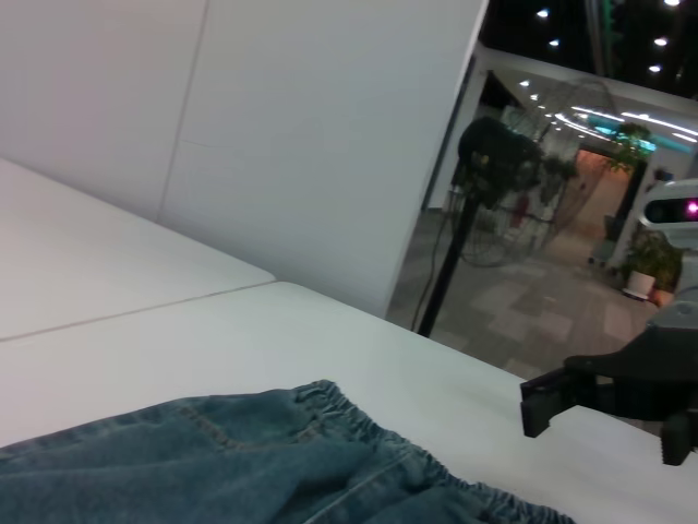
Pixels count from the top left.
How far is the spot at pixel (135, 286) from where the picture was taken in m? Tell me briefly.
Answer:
Approximately 0.694 m.
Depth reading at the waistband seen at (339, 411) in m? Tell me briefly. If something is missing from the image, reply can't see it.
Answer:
Maybe 0.492 m.
